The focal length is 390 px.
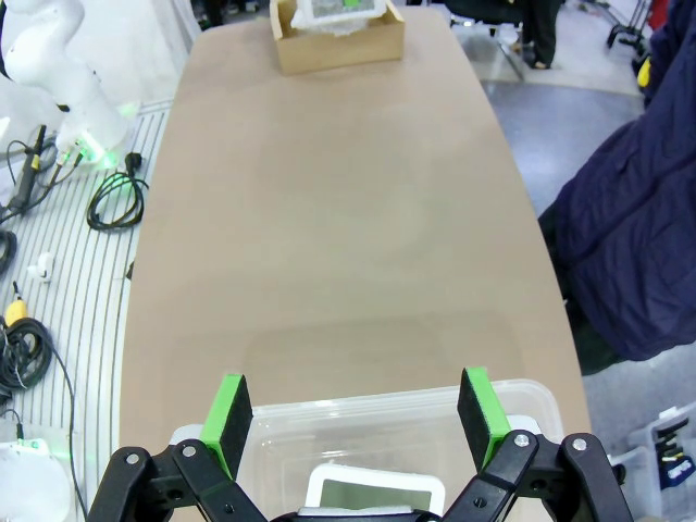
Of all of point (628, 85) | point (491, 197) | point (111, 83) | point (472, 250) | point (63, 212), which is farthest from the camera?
point (628, 85)

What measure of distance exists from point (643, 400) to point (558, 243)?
1.158 m

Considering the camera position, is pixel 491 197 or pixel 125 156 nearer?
pixel 491 197

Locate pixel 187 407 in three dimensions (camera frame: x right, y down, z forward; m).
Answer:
(-0.198, 0.168, 0.440)

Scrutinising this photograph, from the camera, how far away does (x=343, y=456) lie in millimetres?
419

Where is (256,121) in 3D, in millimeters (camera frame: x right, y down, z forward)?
(-162, -259, 646)

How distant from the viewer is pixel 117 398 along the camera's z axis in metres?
0.572

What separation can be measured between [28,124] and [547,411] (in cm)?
233.2

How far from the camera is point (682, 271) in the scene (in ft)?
1.269

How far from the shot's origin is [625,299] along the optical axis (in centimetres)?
49.5

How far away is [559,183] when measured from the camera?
1695 mm

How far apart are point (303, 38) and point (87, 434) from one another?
31.51 inches

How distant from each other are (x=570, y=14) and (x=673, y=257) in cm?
337.4

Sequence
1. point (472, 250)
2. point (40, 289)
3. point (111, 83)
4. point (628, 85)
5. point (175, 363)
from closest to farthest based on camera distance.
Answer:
point (175, 363) < point (472, 250) < point (40, 289) < point (111, 83) < point (628, 85)

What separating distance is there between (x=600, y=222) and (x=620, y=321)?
16.0 cm

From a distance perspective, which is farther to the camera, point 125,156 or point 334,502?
point 125,156

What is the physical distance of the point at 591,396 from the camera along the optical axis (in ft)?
4.110

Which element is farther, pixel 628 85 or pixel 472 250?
pixel 628 85

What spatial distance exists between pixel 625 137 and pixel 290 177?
1.671 feet

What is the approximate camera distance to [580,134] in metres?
1.851

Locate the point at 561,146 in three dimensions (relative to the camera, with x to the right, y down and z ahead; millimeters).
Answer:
(1113, -649, 1805)

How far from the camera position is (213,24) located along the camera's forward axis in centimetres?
193.7

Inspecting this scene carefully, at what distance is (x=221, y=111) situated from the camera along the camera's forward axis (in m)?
0.666
